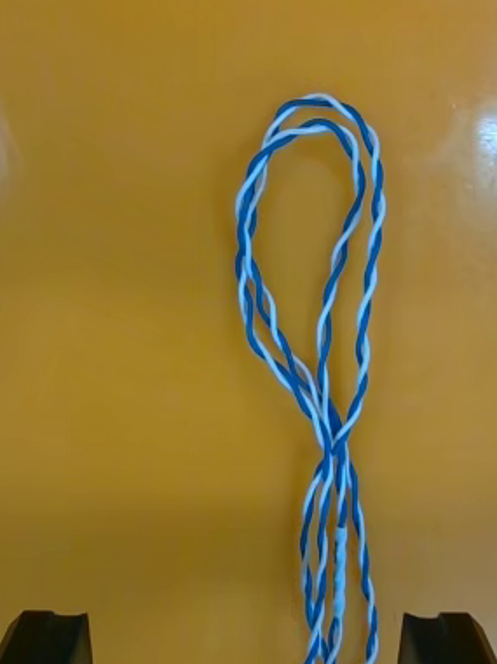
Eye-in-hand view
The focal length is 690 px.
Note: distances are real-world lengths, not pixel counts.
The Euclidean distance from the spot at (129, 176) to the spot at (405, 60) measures 6.0 centimeters.
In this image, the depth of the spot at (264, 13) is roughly 13.1 centimeters.
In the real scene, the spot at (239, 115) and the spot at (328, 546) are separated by 9.4 centimeters, point to point.
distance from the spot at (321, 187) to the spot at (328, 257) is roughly 1.4 centimeters
